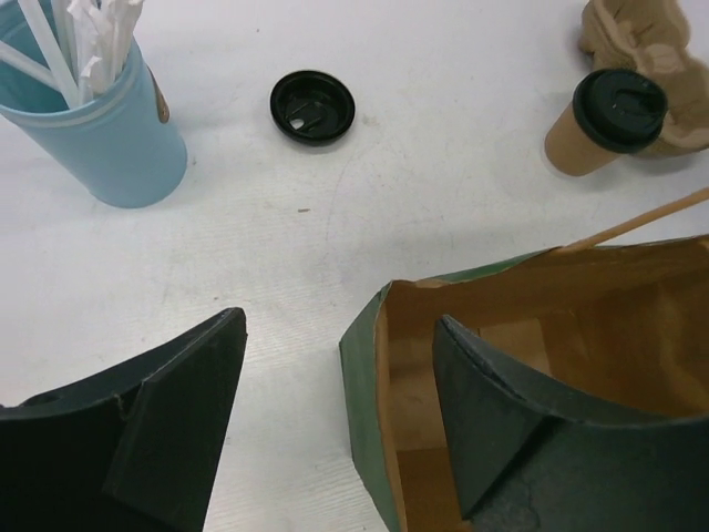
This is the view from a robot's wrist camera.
- For this image, determine the depth of the black lid at x=618, y=105. Report lengths in mm.
- 402 mm
- Before I do anything, I need to know how wide the black lid at x=618, y=105 is. Report lengths in mm.
- 84 mm
